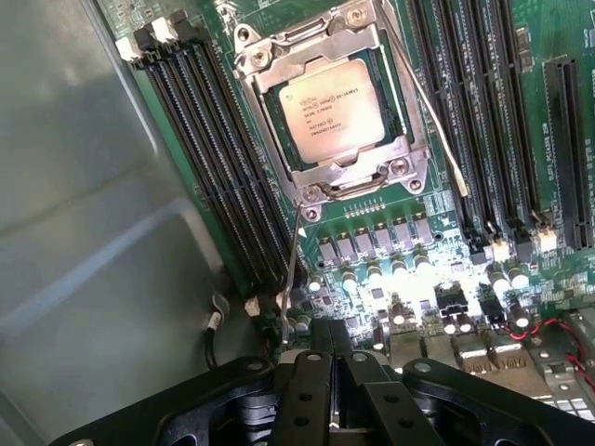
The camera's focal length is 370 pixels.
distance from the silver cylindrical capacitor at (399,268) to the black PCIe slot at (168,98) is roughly 14.8 cm
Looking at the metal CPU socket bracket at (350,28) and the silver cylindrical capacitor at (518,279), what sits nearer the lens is the metal CPU socket bracket.
